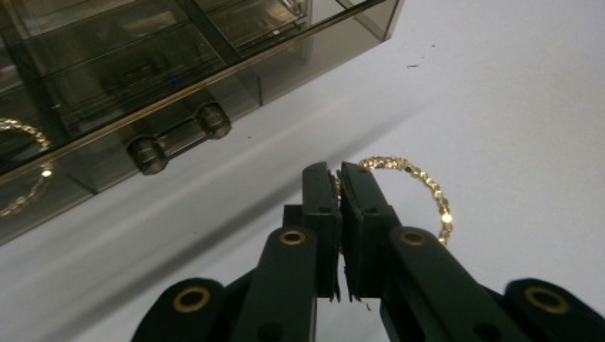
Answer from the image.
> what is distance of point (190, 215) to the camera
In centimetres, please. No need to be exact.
About 18 cm from the camera.
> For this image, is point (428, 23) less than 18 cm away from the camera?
no
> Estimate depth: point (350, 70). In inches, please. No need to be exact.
Around 9 in.
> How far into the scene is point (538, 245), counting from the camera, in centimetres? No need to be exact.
I'd estimate 18 cm.
